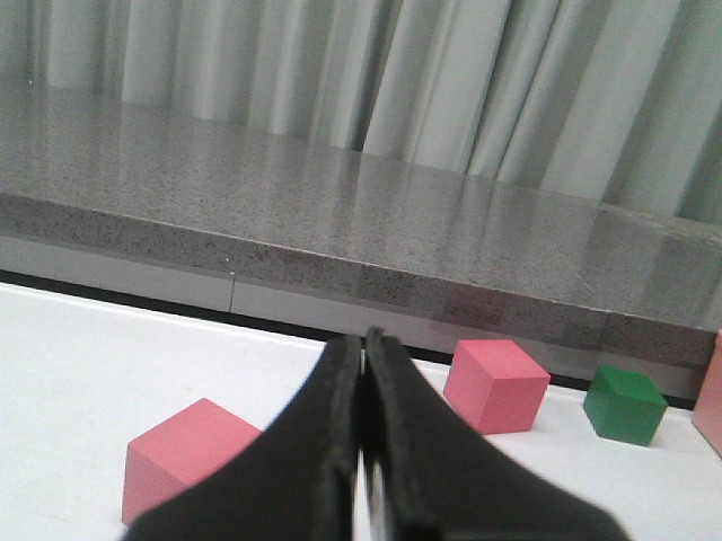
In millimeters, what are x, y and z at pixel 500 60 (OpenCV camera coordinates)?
(259, -350, 1044)

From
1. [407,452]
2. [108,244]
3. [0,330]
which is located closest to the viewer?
[407,452]

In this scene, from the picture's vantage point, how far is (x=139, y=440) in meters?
0.318

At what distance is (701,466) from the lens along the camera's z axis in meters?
0.506

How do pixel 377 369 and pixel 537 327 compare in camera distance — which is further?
pixel 537 327

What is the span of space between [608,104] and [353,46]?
1.598 feet

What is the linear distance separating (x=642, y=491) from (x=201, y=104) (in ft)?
3.071

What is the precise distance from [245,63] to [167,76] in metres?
0.152

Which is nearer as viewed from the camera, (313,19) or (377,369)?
(377,369)

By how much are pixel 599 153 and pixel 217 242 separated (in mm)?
822

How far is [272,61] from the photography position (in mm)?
1065

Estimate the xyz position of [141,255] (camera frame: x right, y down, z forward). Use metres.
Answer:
(-0.214, 0.007, 0.543)

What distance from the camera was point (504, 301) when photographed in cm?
55.0

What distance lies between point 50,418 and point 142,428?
0.064 meters

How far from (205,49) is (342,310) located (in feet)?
2.257

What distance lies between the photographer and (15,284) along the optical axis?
1.843 ft

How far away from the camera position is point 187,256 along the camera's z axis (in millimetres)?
542

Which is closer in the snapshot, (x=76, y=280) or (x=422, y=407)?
(x=422, y=407)

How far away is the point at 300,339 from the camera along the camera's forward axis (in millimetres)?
566

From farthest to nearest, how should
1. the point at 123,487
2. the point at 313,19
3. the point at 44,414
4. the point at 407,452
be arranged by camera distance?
the point at 313,19 > the point at 44,414 > the point at 123,487 > the point at 407,452

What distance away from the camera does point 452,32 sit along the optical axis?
1.003 m

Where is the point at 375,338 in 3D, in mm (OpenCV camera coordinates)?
(3, 19, 114)

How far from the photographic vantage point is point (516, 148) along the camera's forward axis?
1.080m
